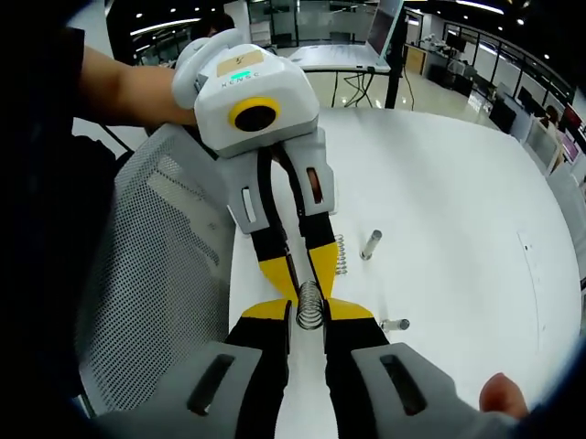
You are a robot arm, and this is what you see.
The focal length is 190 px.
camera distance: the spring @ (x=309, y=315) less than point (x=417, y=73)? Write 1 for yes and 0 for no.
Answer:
1
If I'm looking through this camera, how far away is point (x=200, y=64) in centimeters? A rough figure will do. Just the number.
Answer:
8
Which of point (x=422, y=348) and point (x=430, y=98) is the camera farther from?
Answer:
point (x=430, y=98)
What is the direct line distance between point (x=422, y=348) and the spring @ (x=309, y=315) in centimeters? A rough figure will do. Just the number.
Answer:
19
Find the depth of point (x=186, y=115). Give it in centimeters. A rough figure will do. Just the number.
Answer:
20
